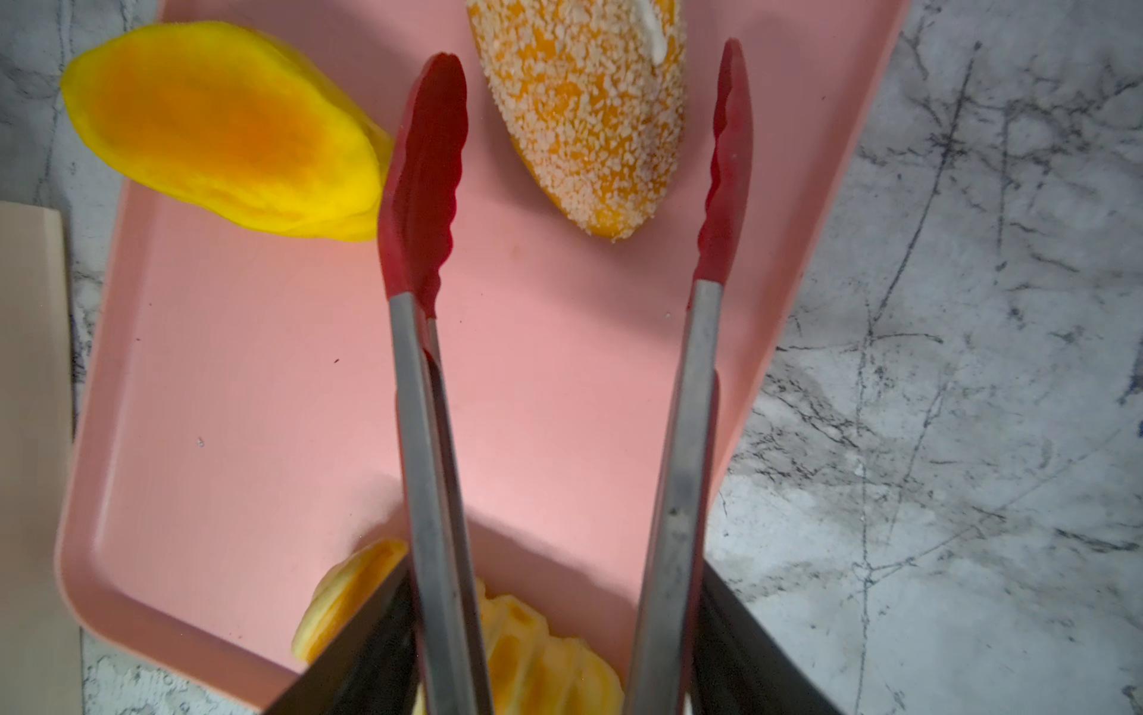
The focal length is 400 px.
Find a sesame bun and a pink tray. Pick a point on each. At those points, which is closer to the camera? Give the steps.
Sesame bun: at (581, 63), depth ≈ 11.0 cm
Pink tray: at (236, 472), depth ≈ 18.7 cm
Comparison: 11.0 < 18.7
Closer to the camera: sesame bun
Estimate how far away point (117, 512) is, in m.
0.195
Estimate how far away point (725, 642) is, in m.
0.071
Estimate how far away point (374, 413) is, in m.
0.178
